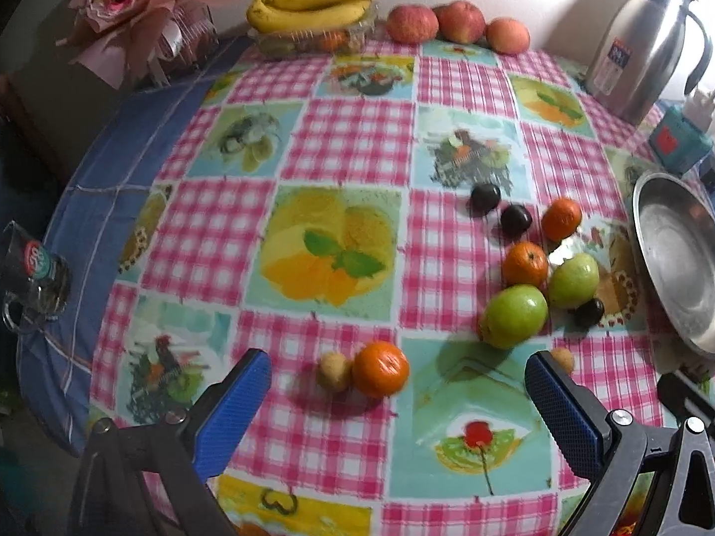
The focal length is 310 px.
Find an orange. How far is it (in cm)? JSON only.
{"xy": [380, 368], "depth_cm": 16.3}
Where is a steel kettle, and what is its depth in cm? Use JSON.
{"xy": [627, 78], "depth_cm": 29.1}
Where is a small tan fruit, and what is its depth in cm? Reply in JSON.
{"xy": [334, 372], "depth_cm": 17.0}
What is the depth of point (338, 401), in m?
0.179
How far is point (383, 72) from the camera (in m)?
0.346
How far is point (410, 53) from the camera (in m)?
0.374
